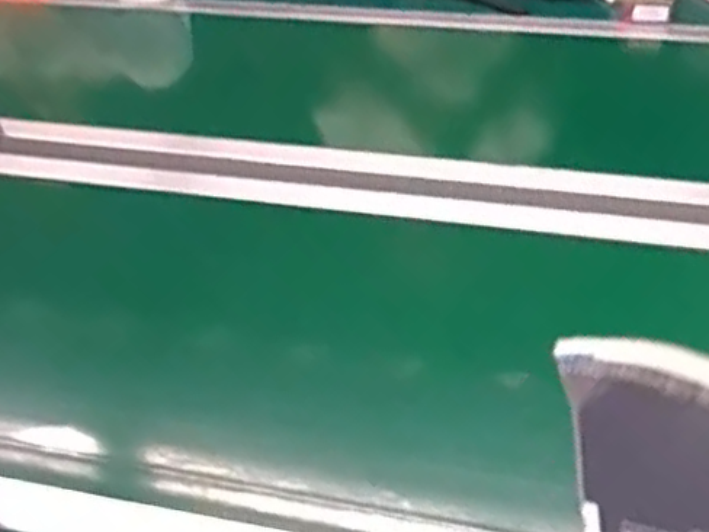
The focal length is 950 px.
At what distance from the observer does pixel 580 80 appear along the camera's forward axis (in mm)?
2037

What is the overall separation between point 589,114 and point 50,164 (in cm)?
139.8

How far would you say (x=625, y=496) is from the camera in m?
0.34

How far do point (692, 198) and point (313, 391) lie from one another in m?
0.42

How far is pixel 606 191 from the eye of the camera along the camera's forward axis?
0.95m

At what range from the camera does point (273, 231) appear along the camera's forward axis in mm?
935

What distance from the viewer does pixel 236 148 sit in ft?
3.26

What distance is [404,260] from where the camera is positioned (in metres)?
0.92

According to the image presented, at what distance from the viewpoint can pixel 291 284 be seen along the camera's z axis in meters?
0.96

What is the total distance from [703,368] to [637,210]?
57.3 centimetres

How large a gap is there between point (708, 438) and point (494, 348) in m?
0.59

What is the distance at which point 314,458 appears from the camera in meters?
1.05

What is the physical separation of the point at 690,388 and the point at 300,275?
2.025ft

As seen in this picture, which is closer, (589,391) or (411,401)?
(589,391)

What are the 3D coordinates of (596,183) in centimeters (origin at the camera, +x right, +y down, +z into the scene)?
(23.4, -7.7, 95.7)

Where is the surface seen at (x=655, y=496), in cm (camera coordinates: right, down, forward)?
(11.1, 8.5, 34.9)

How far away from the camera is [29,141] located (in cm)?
101.9

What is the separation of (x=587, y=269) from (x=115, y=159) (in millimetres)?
492

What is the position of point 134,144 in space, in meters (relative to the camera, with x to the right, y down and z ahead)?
(-0.234, -0.127, 1.011)
